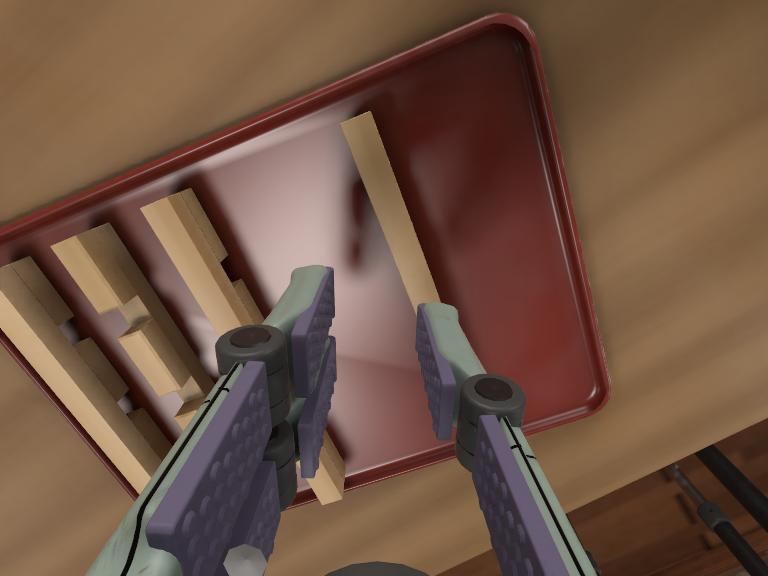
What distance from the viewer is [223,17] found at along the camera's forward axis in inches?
6.38

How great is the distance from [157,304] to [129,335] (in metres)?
0.02

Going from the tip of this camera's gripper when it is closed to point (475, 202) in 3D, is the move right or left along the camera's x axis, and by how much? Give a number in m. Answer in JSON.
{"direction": "right", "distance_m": 0.044}

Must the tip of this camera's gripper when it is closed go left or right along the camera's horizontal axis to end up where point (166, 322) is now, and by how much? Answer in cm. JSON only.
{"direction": "left", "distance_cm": 10.2}

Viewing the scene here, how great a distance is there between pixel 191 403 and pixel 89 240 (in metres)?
0.09

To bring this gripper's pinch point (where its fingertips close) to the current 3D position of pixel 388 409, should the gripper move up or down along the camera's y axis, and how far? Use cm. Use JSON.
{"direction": "down", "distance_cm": 4.6}

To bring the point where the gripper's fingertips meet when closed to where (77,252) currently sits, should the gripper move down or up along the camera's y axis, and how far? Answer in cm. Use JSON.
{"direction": "up", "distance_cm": 3.4}

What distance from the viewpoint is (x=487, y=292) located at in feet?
0.67

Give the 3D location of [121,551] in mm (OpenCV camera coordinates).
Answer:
(-32, 32, 51)

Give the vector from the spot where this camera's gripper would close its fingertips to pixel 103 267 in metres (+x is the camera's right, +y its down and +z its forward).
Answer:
(-0.114, -0.029, 0.043)

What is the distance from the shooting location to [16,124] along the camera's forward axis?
0.17 meters

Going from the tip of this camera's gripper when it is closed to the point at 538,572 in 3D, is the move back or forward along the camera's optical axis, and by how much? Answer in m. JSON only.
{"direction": "back", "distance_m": 0.071}

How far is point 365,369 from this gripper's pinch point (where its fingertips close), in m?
0.09

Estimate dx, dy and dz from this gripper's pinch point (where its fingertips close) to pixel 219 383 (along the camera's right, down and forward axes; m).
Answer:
(-0.030, -0.001, -0.048)

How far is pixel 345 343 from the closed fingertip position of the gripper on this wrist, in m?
0.08

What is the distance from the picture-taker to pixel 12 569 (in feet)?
0.91

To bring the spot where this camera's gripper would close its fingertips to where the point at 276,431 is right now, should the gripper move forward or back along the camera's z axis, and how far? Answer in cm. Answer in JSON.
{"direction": "back", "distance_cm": 3.1}

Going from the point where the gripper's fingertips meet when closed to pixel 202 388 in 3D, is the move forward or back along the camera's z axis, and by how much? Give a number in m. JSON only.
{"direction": "forward", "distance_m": 0.078}

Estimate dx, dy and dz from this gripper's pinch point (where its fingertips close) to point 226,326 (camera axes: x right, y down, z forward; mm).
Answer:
(-66, -3, 50)
